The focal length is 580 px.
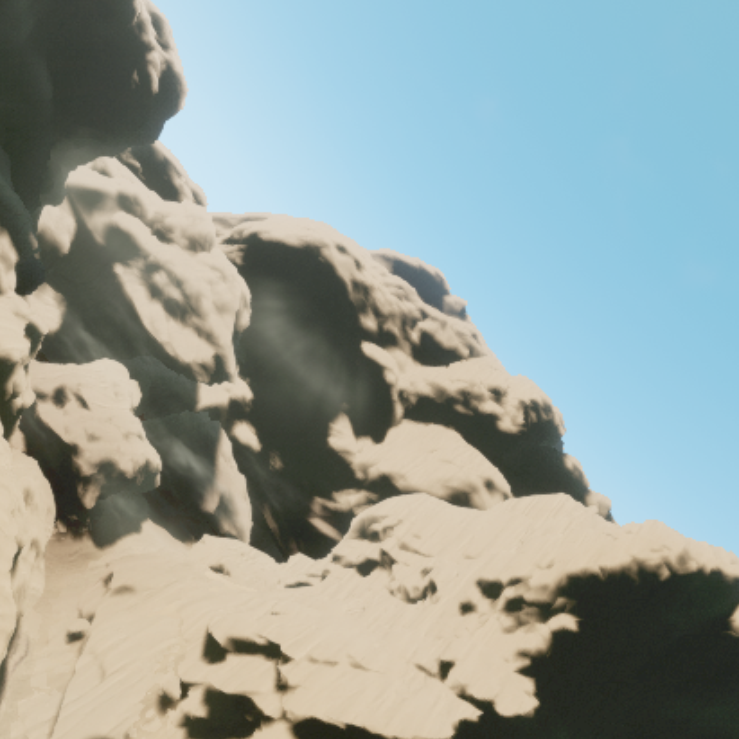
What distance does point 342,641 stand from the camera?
44.4 meters

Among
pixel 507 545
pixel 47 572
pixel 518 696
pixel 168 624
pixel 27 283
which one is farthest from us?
pixel 507 545

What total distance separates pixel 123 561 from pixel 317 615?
16.4m

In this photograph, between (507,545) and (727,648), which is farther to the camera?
(507,545)

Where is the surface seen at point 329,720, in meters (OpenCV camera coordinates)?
(-1.83, 20.11, 37.62)

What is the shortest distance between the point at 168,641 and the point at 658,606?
36012 millimetres

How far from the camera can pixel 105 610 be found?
48173 mm

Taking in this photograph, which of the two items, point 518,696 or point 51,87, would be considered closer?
point 518,696

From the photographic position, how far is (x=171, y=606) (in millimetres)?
50471

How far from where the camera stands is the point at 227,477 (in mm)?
84802

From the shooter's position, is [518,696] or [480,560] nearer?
[518,696]

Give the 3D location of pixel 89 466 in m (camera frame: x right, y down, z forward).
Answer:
(-24.54, 8.04, 57.62)

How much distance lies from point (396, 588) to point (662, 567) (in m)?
25.0

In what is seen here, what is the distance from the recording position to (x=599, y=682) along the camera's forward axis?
43766 millimetres

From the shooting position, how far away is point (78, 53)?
179 ft

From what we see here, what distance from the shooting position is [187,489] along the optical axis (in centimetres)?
8089

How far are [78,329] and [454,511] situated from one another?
54288 mm

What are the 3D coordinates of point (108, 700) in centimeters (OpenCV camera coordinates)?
(-1541, 1976, 4121)

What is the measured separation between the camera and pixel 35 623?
151ft

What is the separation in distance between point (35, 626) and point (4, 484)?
66.9ft

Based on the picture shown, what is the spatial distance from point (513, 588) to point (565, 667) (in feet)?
21.7

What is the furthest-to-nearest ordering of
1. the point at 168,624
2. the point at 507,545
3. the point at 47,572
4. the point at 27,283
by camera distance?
the point at 507,545, the point at 27,283, the point at 47,572, the point at 168,624

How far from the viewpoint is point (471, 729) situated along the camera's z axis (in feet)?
133
